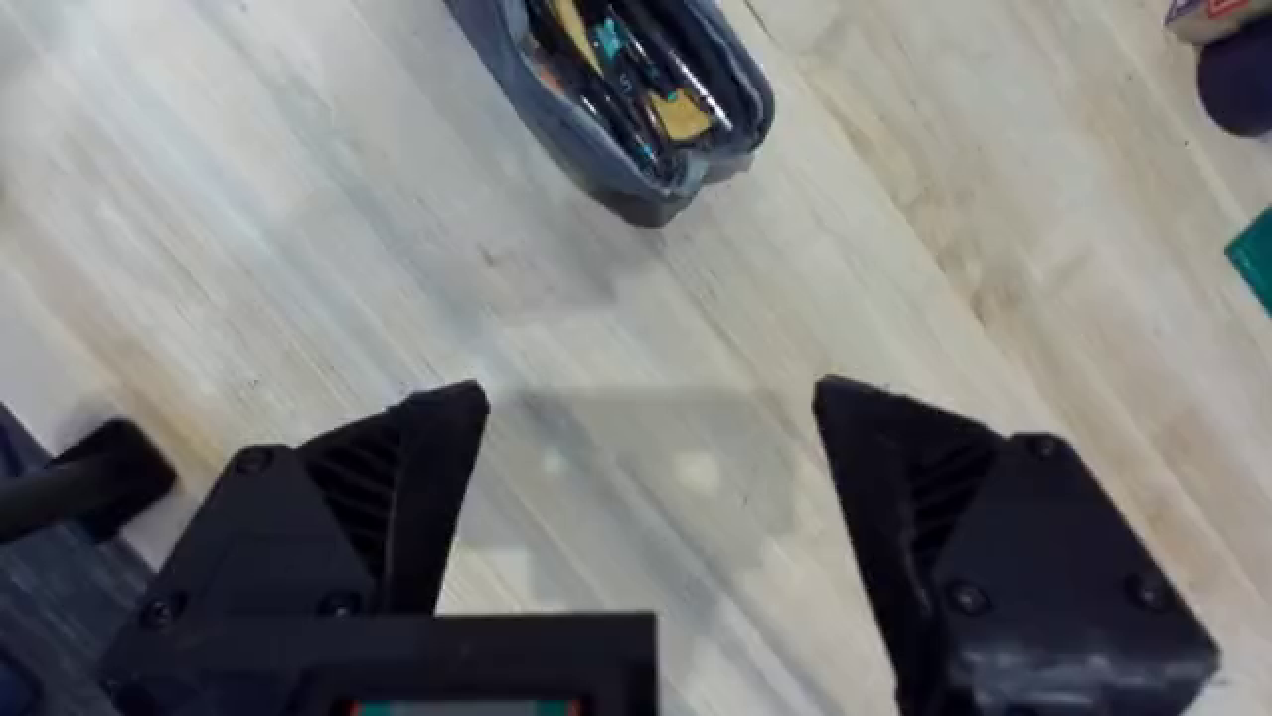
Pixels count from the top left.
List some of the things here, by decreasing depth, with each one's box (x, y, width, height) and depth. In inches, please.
dark blue pencil case: [447, 0, 328, 227], 14.8 in
pen: [606, 8, 74, 93], 14.8 in
green plastic piece: [594, 18, 30, 42], 14.7 in

